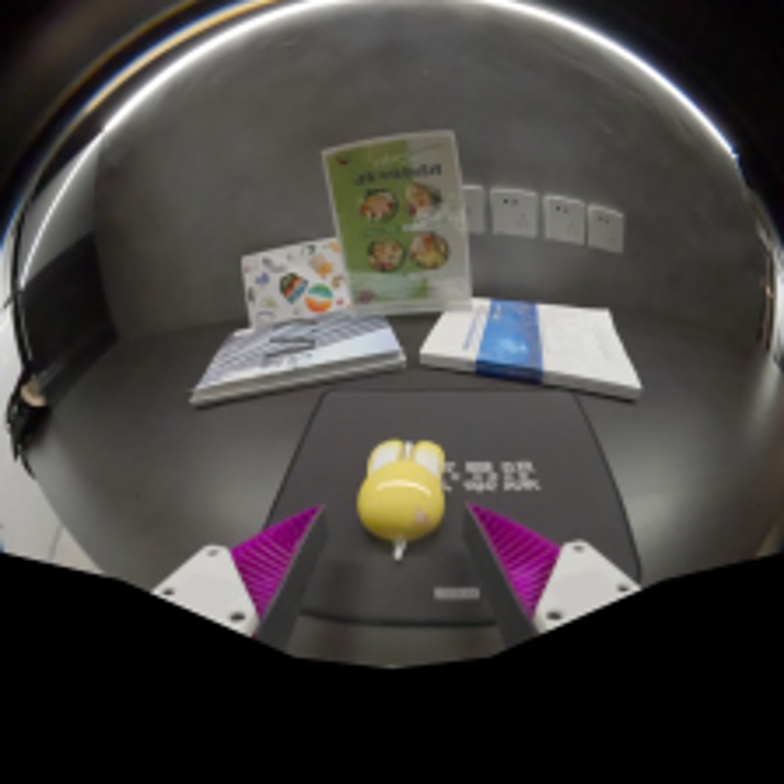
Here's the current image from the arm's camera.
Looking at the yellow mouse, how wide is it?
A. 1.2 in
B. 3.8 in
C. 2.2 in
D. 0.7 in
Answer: C.
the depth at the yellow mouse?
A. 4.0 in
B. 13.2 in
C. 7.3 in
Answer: C.
